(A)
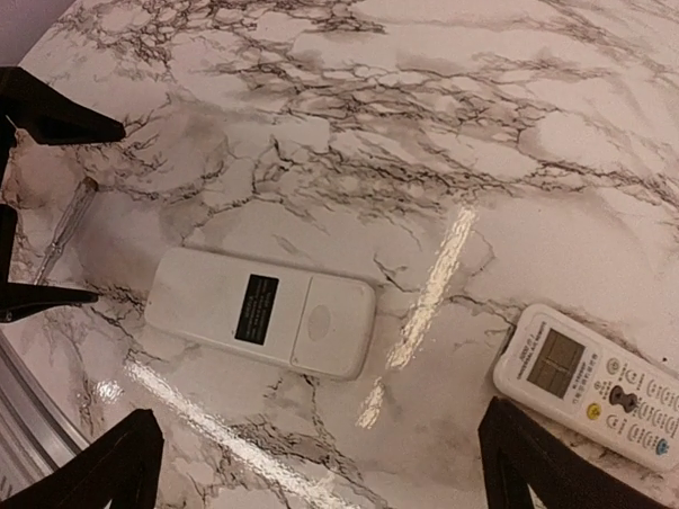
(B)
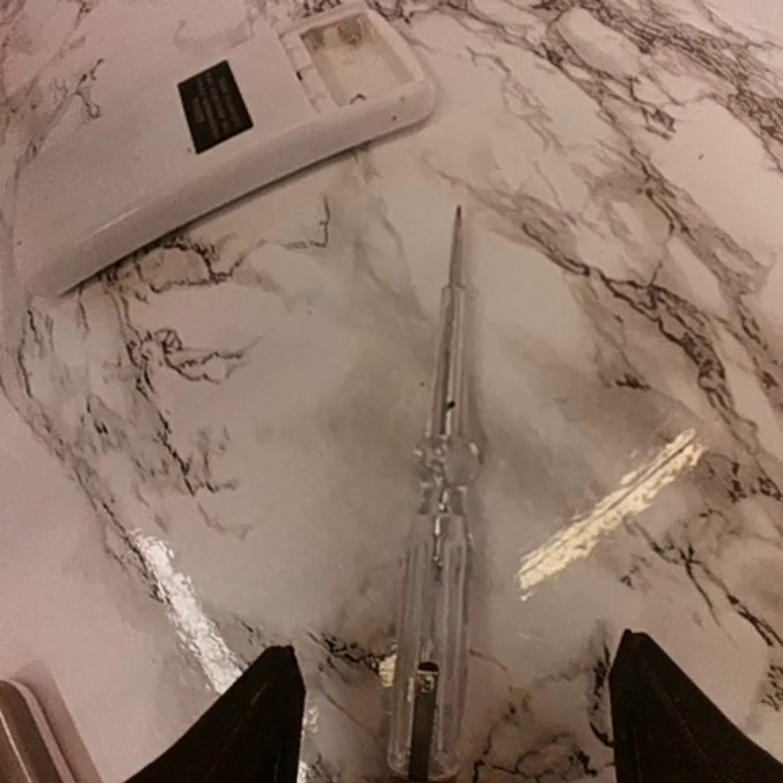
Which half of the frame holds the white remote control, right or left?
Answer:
left
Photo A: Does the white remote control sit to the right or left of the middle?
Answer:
right
